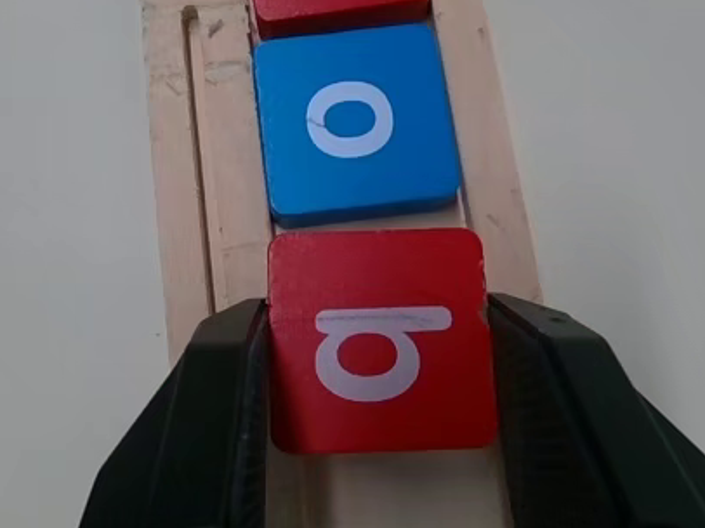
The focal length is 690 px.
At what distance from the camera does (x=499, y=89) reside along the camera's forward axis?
12.1 centimetres

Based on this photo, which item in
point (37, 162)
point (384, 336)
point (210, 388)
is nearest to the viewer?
point (210, 388)

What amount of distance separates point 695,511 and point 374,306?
0.148ft

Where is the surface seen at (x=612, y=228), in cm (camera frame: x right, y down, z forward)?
(4.6, -0.6, 12.5)

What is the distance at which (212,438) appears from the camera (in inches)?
2.62

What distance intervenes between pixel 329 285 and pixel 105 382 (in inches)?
1.87

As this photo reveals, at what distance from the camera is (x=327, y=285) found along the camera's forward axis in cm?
9.5

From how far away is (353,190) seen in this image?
11.2cm

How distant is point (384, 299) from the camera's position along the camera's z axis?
9.5 cm

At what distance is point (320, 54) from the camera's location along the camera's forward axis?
0.115 meters

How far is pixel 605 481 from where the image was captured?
6.4 centimetres

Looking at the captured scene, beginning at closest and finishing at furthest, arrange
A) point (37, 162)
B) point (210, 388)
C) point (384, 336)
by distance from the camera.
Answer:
1. point (210, 388)
2. point (384, 336)
3. point (37, 162)

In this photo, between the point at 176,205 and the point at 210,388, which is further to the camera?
the point at 176,205

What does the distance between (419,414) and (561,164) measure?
5.8cm

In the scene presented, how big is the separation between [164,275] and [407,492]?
5.3 cm

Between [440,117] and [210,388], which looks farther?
[440,117]

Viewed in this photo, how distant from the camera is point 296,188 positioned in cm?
11.2

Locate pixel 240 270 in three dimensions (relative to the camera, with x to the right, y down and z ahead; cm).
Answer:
(-1.9, 0.1, 11.4)

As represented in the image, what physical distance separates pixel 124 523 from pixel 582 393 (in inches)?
1.82

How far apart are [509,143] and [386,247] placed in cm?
3.7

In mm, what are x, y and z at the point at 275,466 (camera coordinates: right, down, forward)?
(-12, 32, 108)

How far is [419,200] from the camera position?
113 millimetres
